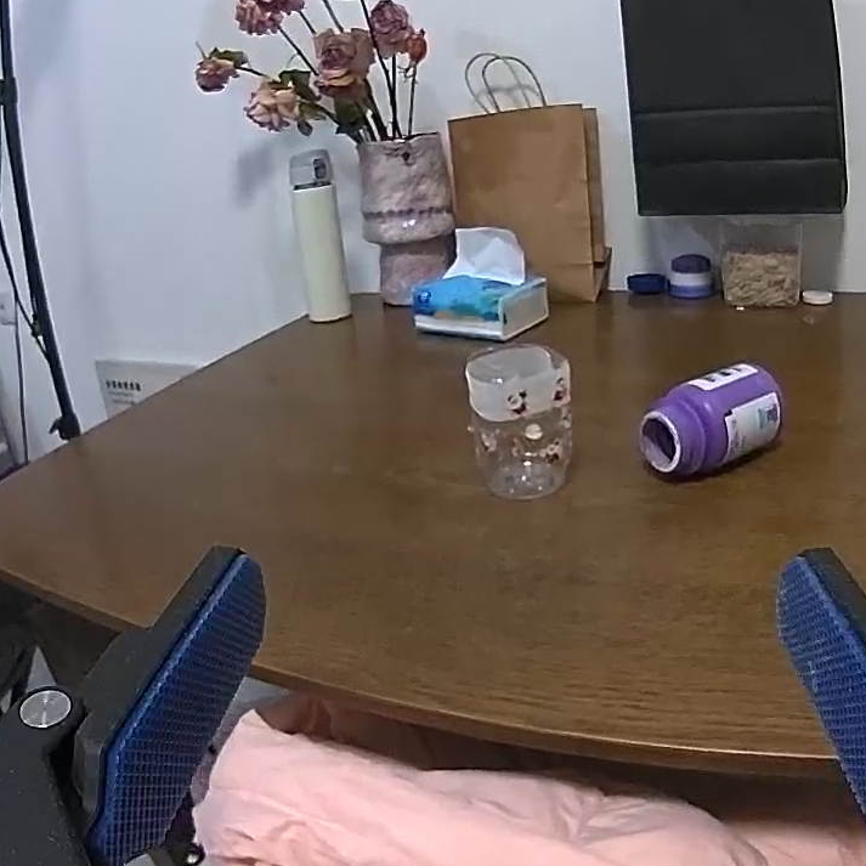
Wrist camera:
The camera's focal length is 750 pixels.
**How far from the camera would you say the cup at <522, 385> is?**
Approx. 46.5 centimeters.

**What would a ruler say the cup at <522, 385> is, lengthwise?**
Approx. 10.5 centimeters.

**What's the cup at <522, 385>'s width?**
Approx. 6.5 centimeters.

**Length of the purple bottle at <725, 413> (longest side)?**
Approx. 10.6 centimeters.

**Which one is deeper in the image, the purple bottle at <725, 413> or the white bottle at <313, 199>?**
The white bottle.

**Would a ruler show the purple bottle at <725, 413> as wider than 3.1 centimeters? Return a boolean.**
True

